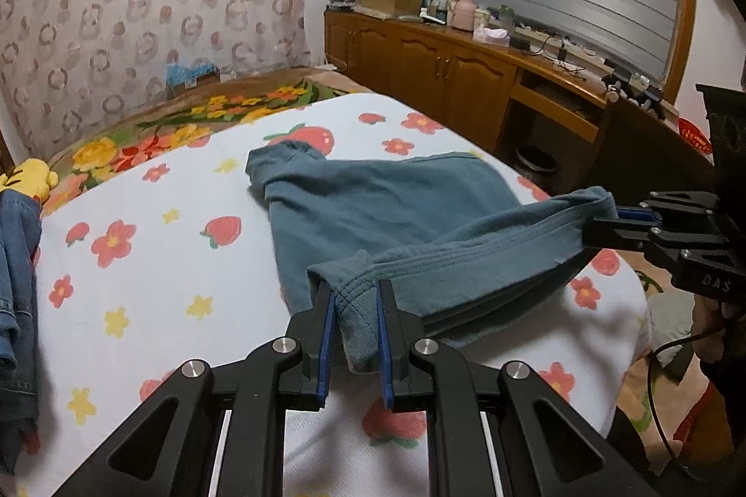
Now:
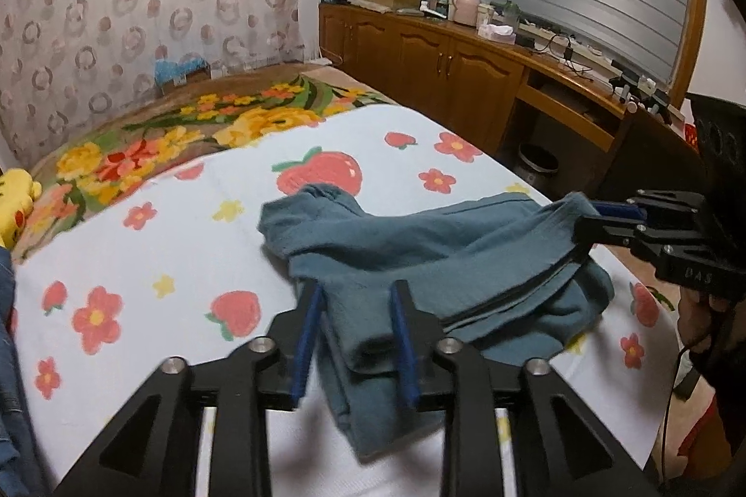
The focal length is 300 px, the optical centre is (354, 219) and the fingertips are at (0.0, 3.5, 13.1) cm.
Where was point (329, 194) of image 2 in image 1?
[301, 148]
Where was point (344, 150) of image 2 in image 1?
[323, 125]
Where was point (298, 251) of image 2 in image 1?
[271, 179]
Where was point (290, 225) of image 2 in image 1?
[267, 164]
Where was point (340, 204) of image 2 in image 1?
[309, 155]
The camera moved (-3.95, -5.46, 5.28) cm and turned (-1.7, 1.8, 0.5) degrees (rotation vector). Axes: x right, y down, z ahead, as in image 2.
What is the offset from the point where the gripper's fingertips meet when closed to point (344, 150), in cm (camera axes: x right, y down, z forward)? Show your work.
Match in image 1: (323, 125)
Lens distortion: too large to triangulate
Depth ≈ 29.4 cm
Right of the camera = (x - centre x) * depth / focal length = (344 - 354) * 29.4 / 300 = -1.0 cm
Down from the camera = (y - centre y) * depth / focal length = (150 - 219) * 29.4 / 300 = -6.8 cm
Offset = (right, down, depth) - fingertips = (-1.0, -6.8, 29.4) - (0.0, 3.5, 13.1) = (-1.0, -10.3, 16.3) cm
Between the fingers? no
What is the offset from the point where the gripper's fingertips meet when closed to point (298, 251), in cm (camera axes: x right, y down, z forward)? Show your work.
Match in image 1: (271, 179)
Lens distortion: small
Without the rotation = (271, 179) rotated by (1.7, -1.8, -0.5) degrees = (260, 170)
Parallax in y = 170 - 251 = -81 px
Pixels from centre = 170 - 219 = -49 px
Depth = (focal length * move down - pixels from centre * move ahead) / parallax = (300 * (-5.46) - (-49) * 5.28) / (-81) = (-1638 - (-258.72)) / (-81) = -1379.28 / (-81) = 17.0 cm
Right of the camera = (x - centre x) * depth / focal length = (298 - 354) * 17.0 / 300 = -3.2 cm
Down from the camera = (y - centre y) * depth / focal length = (251 - 219) * 17.0 / 300 = 1.8 cm
Offset = (right, down, depth) - fingertips = (-3.2, 1.8, 17.0) - (0.0, 3.5, 13.1) = (-3.2, -1.7, 3.9) cm
Between the fingers? no
